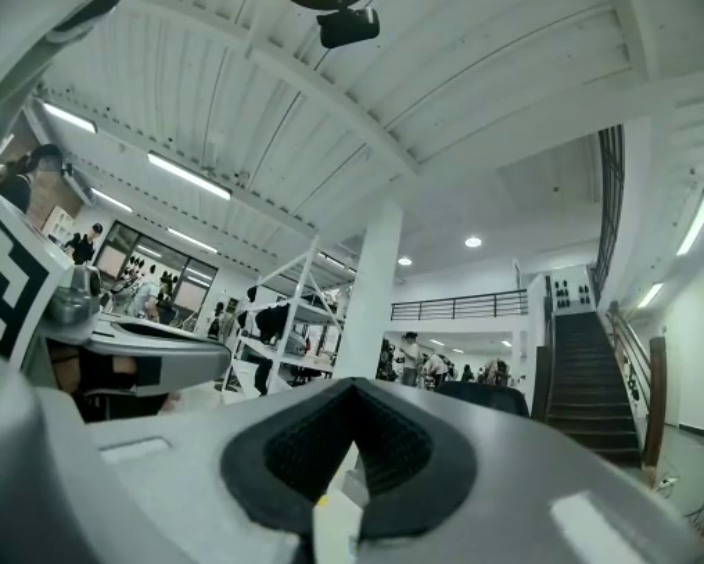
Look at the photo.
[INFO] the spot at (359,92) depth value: 48.6 in
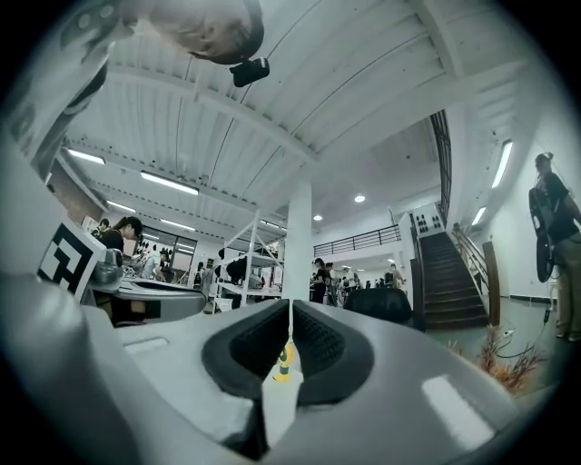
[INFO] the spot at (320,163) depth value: 70.7 in
